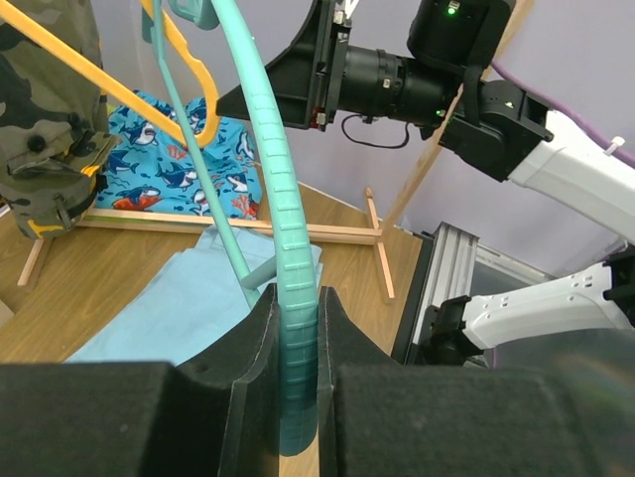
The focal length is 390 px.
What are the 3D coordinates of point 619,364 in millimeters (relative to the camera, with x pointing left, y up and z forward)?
(-603, -244, 774)

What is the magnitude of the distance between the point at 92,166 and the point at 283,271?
49.0cm

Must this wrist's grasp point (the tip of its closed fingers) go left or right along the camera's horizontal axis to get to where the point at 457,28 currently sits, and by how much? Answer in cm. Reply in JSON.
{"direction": "right", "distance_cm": 11.0}

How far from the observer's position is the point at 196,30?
73.5 cm

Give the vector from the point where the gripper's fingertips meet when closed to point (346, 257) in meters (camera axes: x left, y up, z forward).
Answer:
(-0.059, -0.010, 0.620)

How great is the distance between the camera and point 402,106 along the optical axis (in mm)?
343

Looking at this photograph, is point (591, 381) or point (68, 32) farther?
point (591, 381)

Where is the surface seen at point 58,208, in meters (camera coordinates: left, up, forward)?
(0.343, 0.046, 0.503)

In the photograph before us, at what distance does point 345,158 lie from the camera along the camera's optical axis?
0.828 meters

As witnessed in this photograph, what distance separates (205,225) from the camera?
2.259 ft

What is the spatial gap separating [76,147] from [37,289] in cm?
25.2

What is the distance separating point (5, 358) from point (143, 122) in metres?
0.441

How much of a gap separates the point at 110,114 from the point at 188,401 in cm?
81.7

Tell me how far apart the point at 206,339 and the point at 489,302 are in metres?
0.415

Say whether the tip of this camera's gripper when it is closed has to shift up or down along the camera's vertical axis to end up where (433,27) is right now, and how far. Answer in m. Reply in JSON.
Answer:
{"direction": "up", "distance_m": 0.185}

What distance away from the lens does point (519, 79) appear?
0.618 metres

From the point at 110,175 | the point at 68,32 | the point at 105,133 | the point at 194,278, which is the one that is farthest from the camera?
the point at 110,175

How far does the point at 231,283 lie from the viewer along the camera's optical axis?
0.620 m

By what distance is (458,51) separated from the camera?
0.998 feet

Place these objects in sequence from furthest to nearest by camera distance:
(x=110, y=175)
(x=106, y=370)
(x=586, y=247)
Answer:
(x=586, y=247), (x=110, y=175), (x=106, y=370)

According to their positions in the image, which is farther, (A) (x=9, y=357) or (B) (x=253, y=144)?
(B) (x=253, y=144)

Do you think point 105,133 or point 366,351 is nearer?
point 366,351

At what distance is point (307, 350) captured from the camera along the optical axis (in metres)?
0.084

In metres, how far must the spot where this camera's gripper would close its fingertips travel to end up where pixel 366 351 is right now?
0.068

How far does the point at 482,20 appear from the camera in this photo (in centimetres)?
28.6

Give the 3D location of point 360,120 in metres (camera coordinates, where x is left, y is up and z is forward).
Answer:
(-0.078, 0.238, 0.755)

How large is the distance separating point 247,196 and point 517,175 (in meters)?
0.500
